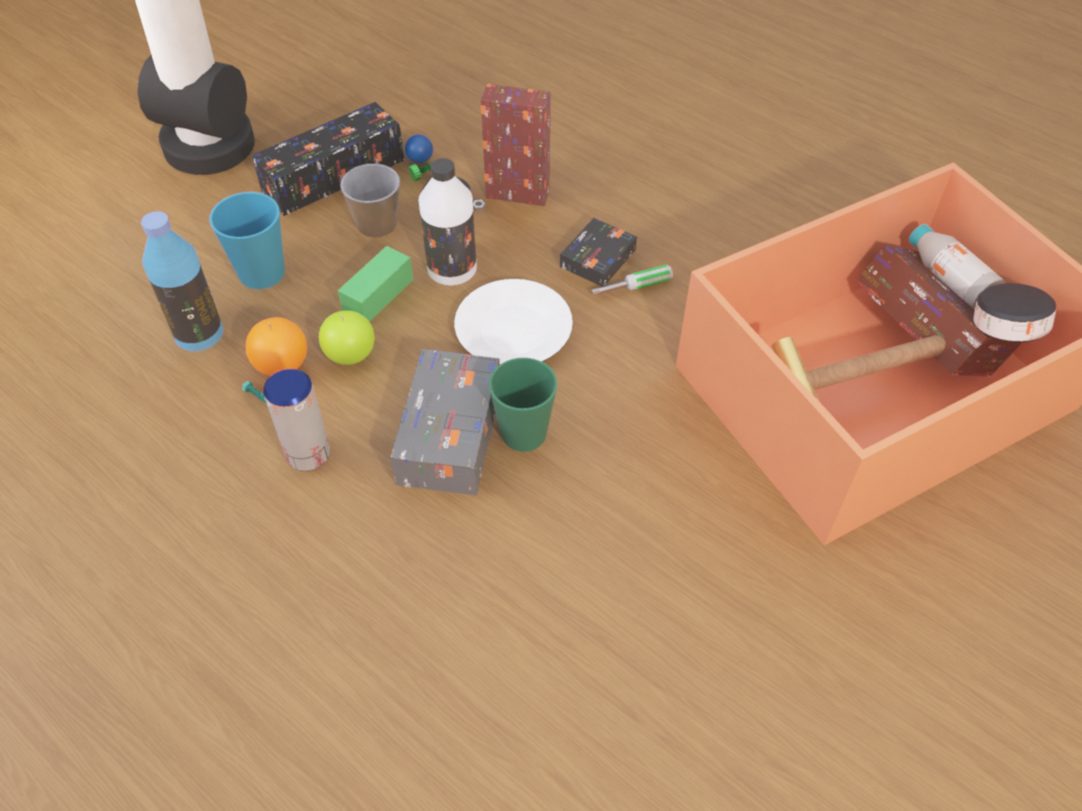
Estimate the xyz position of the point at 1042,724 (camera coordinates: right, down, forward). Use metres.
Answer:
(0.504, 0.320, 1.029)

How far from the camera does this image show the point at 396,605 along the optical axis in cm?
110.8

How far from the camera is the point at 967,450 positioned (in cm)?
116.9

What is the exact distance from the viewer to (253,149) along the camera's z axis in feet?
5.172

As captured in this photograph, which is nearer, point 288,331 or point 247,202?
point 288,331

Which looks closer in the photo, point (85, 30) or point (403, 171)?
point (403, 171)

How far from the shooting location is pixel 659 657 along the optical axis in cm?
107.2

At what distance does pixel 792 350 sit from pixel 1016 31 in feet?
3.176

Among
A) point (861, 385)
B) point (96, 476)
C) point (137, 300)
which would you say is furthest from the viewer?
point (137, 300)

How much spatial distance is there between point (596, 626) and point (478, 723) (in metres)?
0.161

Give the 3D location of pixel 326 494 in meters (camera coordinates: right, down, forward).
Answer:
(-0.250, 0.104, 1.194)

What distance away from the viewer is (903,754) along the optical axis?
101.0cm

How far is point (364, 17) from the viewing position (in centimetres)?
179.7

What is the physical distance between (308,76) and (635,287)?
0.709 meters

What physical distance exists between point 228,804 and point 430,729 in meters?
0.202

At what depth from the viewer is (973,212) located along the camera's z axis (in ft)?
4.229

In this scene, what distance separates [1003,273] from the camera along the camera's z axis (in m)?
1.285

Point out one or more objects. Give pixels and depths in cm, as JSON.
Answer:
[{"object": "can", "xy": [297, 419], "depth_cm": 113.1}, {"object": "bottle", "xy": [179, 286], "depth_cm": 123.6}]
